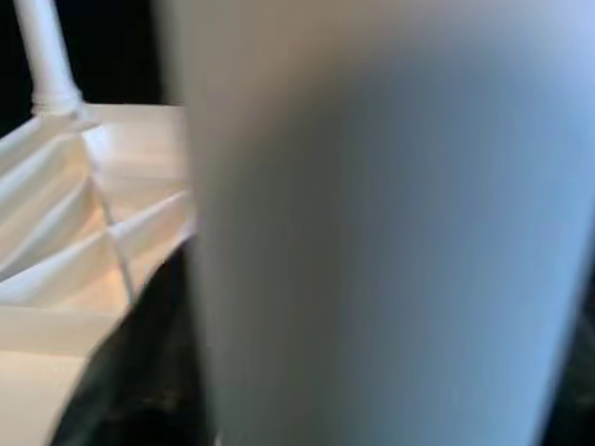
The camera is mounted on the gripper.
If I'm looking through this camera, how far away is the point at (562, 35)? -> 2.1 inches.
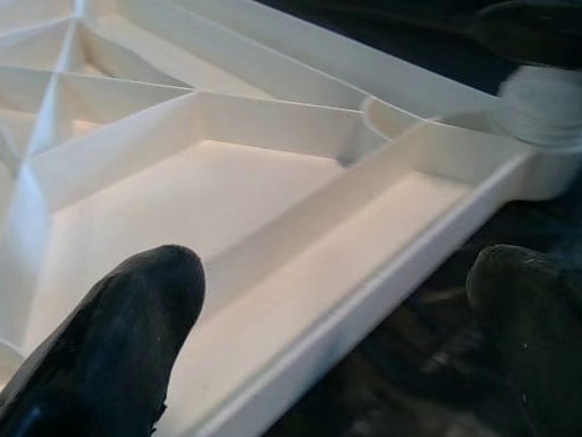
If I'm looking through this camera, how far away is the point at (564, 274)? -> 2.9 inches.
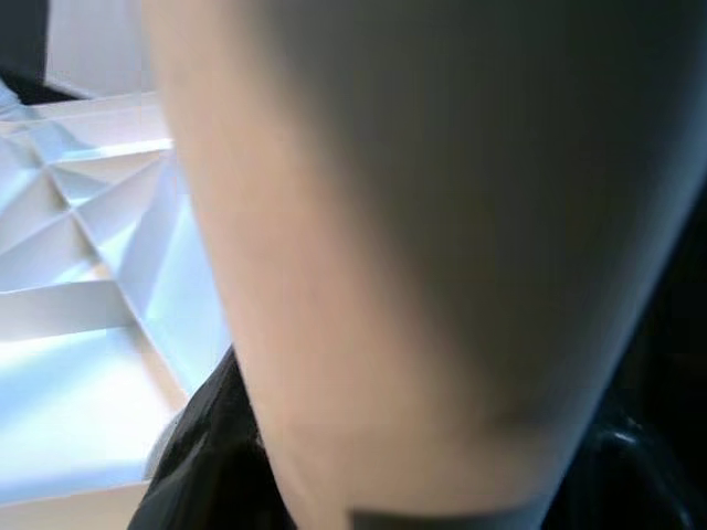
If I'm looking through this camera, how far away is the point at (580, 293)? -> 2.6 inches.
